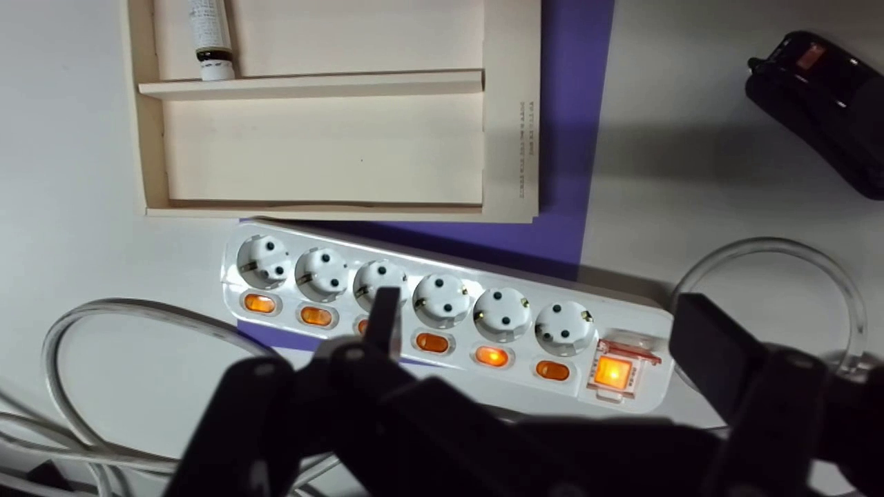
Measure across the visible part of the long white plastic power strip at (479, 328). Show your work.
Real span: about 31.2 cm
Edges: (221, 271), (673, 371)
Span in the image = sqrt((673 - 221)^2 + (371 - 271)^2) = 463 px
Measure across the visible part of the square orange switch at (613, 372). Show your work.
Real span: about 2.4 cm
Edges: (596, 367), (630, 378)
Span in the image = sqrt((630 - 596)^2 + (378 - 367)^2) = 36 px
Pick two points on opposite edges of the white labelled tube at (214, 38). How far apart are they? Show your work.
Real span: about 2.4 cm
Edges: (193, 42), (229, 37)
Span in the image = sqrt((229 - 193)^2 + (42 - 37)^2) = 36 px
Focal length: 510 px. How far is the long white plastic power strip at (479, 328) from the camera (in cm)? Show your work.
Depth = focal length * real span / span in the image = 510 * 31.2 / 463 = 34.4 cm
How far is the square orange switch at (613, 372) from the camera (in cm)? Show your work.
Depth = focal length * real span / span in the image = 510 * 2.4 / 36 = 34.0 cm
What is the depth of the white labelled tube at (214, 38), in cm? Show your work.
Depth = focal length * real span / span in the image = 510 * 2.4 / 36 = 34.0 cm
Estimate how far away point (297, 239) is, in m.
0.34
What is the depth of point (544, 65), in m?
0.35
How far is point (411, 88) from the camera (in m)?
0.35
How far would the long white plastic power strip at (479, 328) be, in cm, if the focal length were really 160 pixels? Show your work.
Depth = focal length * real span / span in the image = 160 * 31.2 / 463 = 10.8 cm
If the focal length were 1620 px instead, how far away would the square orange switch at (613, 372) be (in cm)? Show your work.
Depth = focal length * real span / span in the image = 1620 * 2.4 / 36 = 108.0 cm
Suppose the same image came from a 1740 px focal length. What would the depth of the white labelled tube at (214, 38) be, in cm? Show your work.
Depth = focal length * real span / span in the image = 1740 * 2.4 / 36 = 116.0 cm
